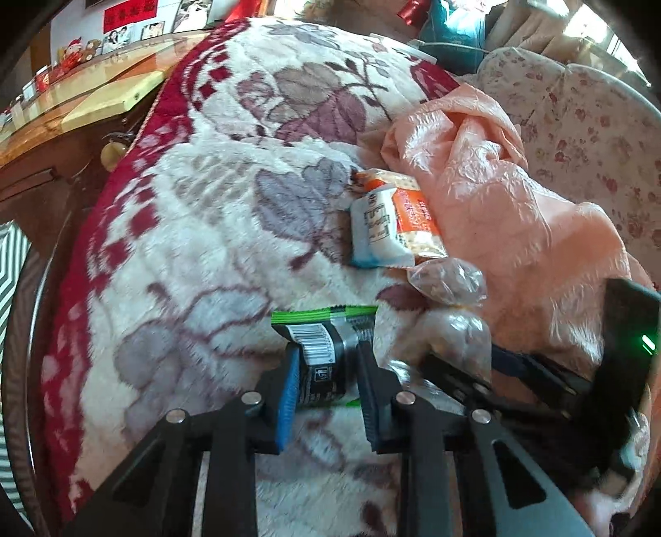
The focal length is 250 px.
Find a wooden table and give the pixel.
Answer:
(62, 108)

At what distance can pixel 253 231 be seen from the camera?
0.176m

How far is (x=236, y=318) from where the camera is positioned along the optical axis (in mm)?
144

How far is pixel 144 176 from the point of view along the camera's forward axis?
18.0 centimetres

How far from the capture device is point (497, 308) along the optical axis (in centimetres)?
19.1

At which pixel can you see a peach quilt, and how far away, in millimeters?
(495,186), 183 millimeters

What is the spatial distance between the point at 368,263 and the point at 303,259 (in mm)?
46

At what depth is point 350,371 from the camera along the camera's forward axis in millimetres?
115

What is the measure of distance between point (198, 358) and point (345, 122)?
0.314 metres

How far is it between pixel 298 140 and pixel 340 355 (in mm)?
261

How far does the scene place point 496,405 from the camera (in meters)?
0.097

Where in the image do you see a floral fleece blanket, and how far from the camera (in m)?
[206,227], 0.167 m

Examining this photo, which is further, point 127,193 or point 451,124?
point 451,124

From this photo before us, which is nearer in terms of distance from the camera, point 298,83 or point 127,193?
point 127,193

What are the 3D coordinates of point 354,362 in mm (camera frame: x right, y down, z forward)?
(13, 36, 115)

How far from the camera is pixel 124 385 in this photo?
0.104m

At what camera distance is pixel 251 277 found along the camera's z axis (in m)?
0.159

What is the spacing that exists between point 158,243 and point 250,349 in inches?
4.06

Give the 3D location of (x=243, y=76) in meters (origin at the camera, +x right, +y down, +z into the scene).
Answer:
(-0.106, -0.267, 0.230)

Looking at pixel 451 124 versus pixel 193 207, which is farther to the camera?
pixel 451 124
